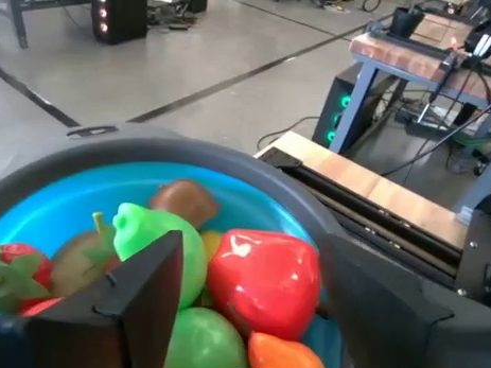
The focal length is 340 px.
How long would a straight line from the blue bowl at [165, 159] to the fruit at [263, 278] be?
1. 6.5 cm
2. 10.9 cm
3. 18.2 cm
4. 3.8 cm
2

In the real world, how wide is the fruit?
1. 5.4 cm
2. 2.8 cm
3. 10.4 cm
1

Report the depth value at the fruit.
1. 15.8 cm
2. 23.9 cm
1

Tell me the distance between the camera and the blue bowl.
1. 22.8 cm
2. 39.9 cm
1

